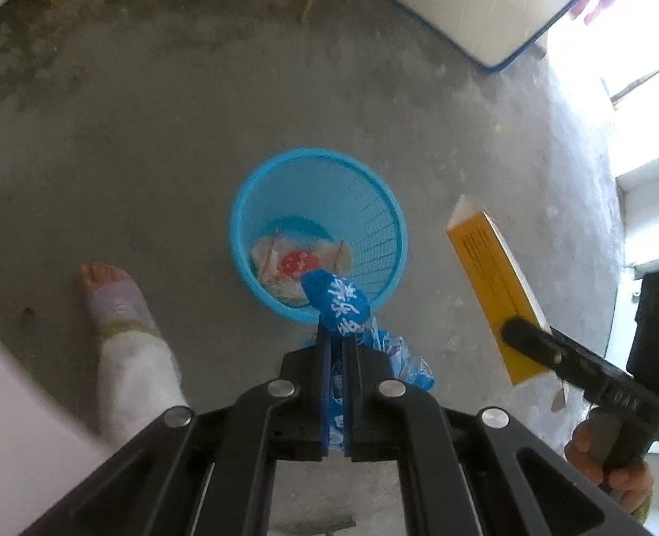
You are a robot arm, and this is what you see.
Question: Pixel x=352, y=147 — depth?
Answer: Depth: 75.0 centimetres.

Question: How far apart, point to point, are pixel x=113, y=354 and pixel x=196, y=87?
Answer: Estimated: 61.3 centimetres.

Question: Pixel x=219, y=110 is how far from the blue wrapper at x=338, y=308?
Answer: The distance is about 70.8 centimetres.

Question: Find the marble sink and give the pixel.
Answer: I can't find the marble sink in this picture.

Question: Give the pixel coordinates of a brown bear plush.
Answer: There isn't a brown bear plush in this view.

